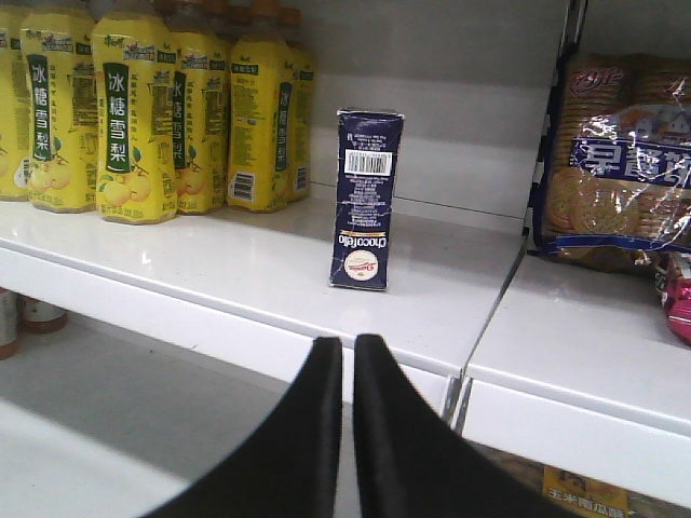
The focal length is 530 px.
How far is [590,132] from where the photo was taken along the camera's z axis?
0.461 meters

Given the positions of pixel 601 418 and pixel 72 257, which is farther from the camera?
pixel 72 257

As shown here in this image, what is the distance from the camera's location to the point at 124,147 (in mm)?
460

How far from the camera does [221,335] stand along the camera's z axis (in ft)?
1.073

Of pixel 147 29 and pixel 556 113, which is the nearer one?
pixel 147 29

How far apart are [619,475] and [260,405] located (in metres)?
0.569

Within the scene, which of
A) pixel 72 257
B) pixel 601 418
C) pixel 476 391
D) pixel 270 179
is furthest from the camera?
pixel 270 179

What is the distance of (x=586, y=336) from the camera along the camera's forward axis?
0.321 metres

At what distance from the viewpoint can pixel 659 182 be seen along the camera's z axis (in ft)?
1.432

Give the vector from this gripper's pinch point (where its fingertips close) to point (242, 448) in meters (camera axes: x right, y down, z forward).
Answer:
(-0.014, -0.002, -0.048)

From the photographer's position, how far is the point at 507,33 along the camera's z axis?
1.779 feet

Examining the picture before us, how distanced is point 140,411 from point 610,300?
60.0cm

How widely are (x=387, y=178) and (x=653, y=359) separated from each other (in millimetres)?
186

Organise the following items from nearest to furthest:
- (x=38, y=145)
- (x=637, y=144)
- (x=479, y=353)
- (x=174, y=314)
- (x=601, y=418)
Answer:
(x=601, y=418)
(x=479, y=353)
(x=174, y=314)
(x=637, y=144)
(x=38, y=145)

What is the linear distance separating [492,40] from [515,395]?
1.360 feet

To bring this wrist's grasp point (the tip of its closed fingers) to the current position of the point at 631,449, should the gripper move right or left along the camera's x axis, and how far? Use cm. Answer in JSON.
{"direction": "right", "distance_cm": 12.3}

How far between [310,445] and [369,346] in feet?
0.122

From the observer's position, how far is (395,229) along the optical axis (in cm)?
55.9

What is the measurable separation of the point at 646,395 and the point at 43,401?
2.387 ft

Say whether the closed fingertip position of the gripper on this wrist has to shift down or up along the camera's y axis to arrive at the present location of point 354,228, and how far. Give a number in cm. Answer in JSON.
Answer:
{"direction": "up", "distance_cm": 4.0}

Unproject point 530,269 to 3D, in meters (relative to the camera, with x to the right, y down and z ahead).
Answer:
(0.155, 0.022, 0.453)

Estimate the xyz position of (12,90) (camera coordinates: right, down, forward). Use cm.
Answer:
(-31.1, -14.3, 49.5)

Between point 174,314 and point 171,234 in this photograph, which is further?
point 171,234

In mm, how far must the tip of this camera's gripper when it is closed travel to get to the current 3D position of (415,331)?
203

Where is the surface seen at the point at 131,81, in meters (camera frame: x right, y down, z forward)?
(-0.180, -0.135, 0.444)

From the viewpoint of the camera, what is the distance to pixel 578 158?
46.4cm

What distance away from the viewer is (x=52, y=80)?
464mm
